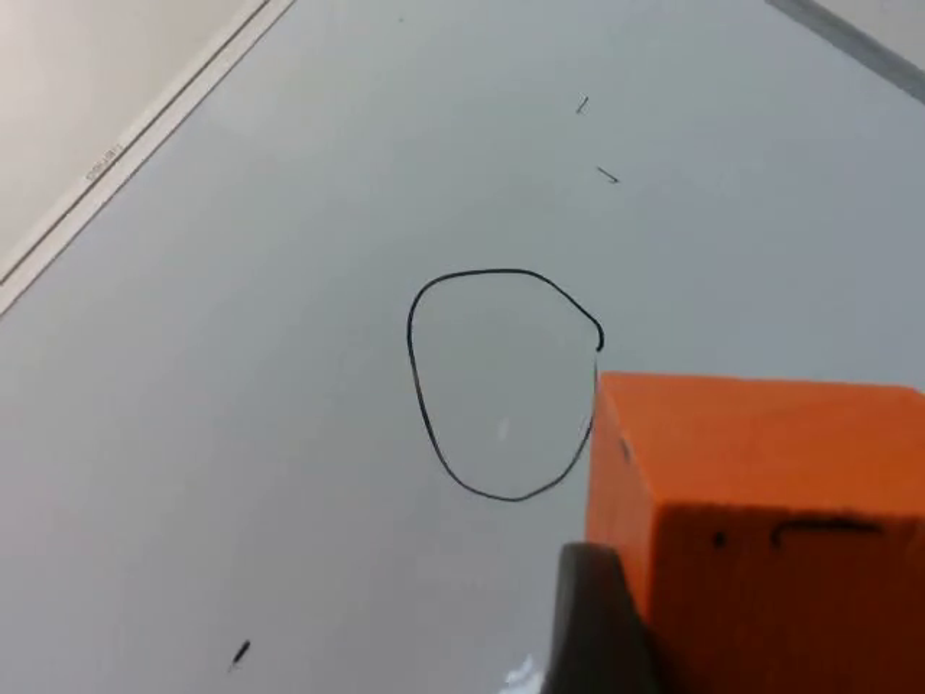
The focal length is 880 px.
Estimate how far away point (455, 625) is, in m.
0.365
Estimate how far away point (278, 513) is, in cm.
37.1
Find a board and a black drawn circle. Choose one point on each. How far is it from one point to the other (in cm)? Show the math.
Board: at (289, 435), depth ≈ 38.1 cm
Black drawn circle: at (499, 382), depth ≈ 39.5 cm
Offset across the image ≈ 9.4 cm
Depth offset = 39.5 − 38.1 = 1.4 cm
Straight-line distance = √(offset across the image² + depth offset²) = √(9.4² + 1.4²) = 9.5 cm
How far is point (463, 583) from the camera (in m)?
0.370
